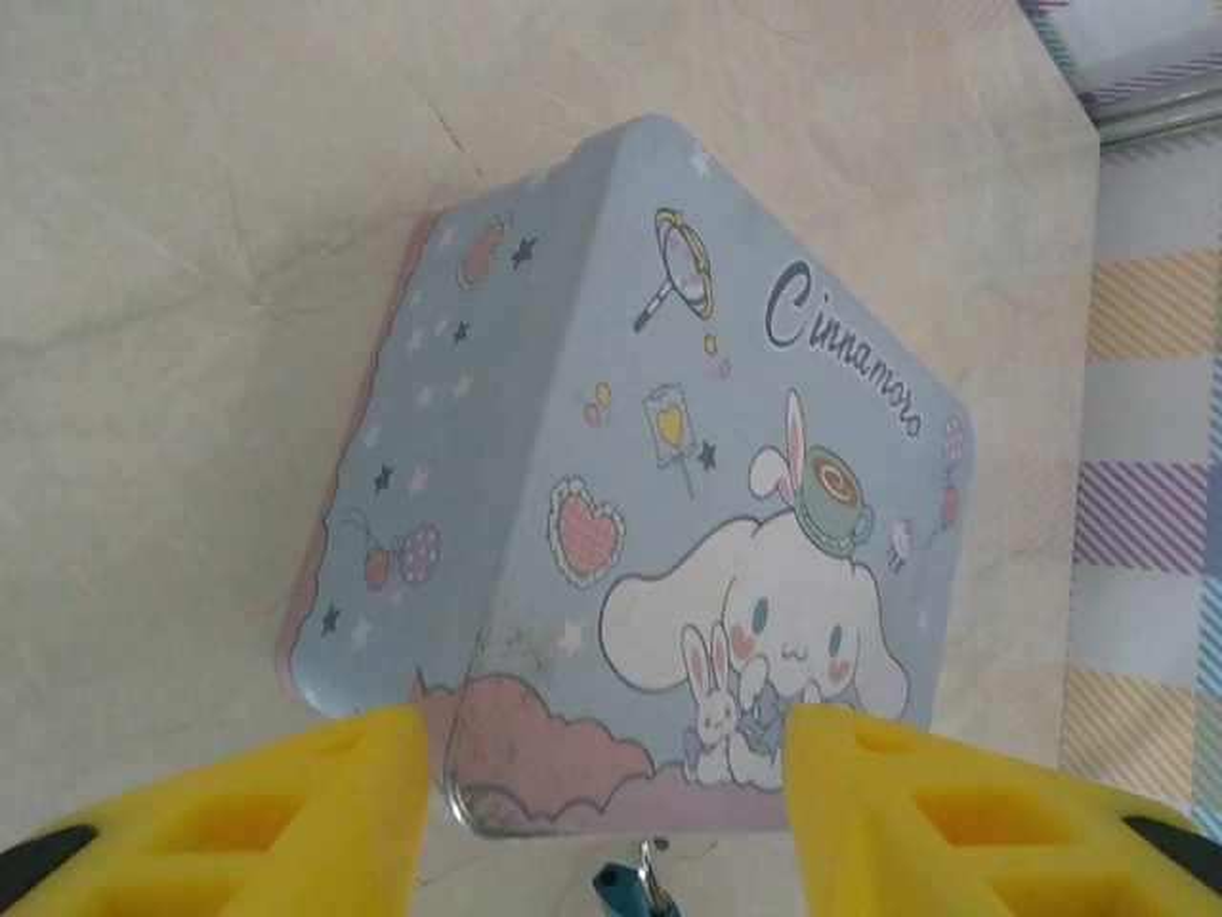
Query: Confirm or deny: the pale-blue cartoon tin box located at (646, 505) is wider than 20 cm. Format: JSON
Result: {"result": false}
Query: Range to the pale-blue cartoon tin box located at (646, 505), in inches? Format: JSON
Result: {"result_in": 5}
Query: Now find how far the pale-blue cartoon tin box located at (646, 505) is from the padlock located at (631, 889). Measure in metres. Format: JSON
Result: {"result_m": 0.11}
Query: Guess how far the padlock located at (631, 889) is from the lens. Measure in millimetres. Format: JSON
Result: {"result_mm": 185}
